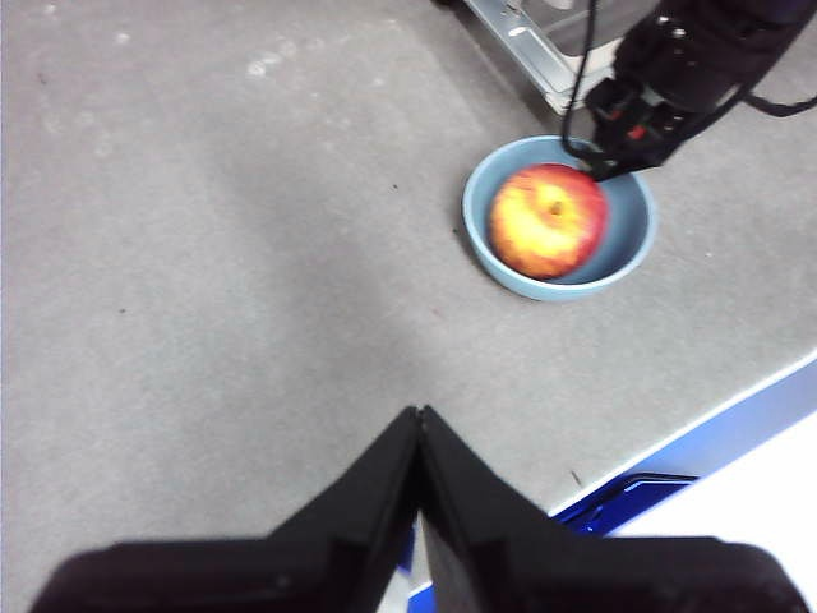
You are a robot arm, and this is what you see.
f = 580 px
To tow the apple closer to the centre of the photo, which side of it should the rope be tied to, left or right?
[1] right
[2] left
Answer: [2] left
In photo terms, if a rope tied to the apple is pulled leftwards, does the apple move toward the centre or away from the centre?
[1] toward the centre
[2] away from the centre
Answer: [1] toward the centre
